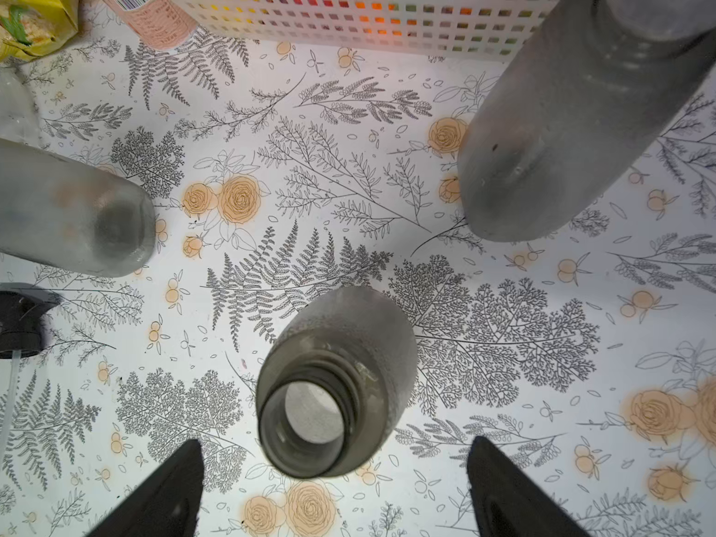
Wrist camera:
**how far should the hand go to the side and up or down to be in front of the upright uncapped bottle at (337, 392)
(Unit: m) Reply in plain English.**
Lining the jaws up with the upright uncapped bottle at (337, 392) requires a translation of 0.001m to the right and 0.024m up.

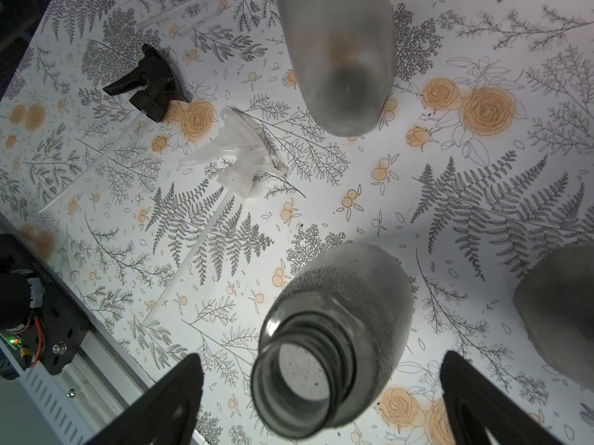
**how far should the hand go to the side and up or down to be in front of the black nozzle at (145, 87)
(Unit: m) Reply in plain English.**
Lining the jaws up with the black nozzle at (145, 87) requires a translation of 0.214m to the left and 0.092m up.

